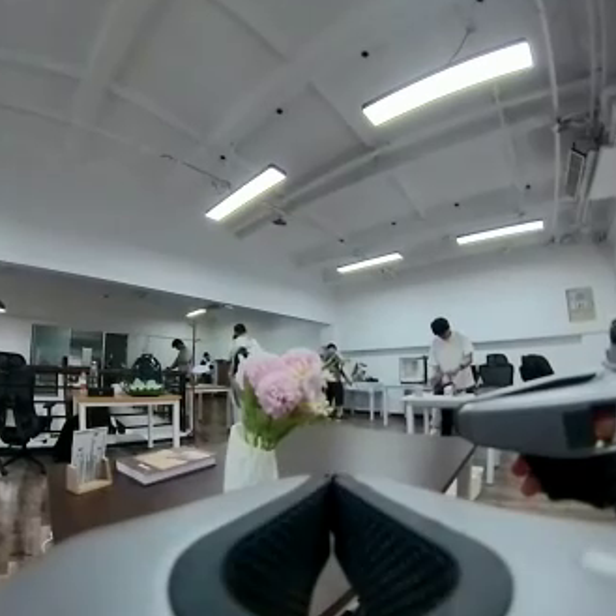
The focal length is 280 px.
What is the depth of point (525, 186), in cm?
311.8
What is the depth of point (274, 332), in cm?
641.7
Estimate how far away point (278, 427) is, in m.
0.31
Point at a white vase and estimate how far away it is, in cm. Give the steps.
Pixel: (251, 467)
Edges: (225, 457), (276, 457)
Size in the image = 276 - 225 = 51 px
Real size ~ 6.3 cm
Depth = focal length * real size / size in the image = 280 * 6.3 / 51 = 34.6 cm
